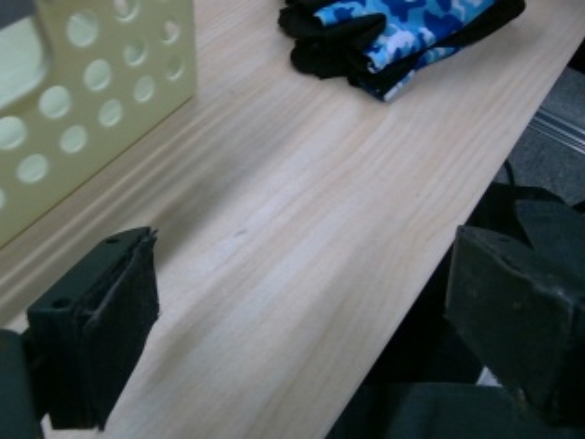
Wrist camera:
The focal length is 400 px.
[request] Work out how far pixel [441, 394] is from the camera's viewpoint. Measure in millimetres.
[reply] Approximately 200 millimetres.
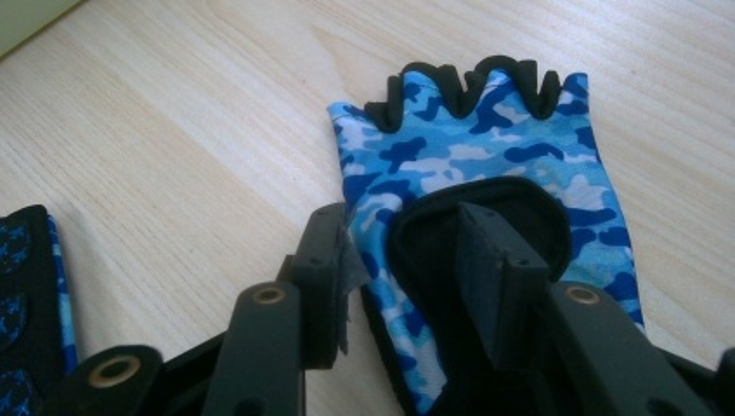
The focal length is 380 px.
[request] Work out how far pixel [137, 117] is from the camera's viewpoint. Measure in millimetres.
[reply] Approximately 148 millimetres.
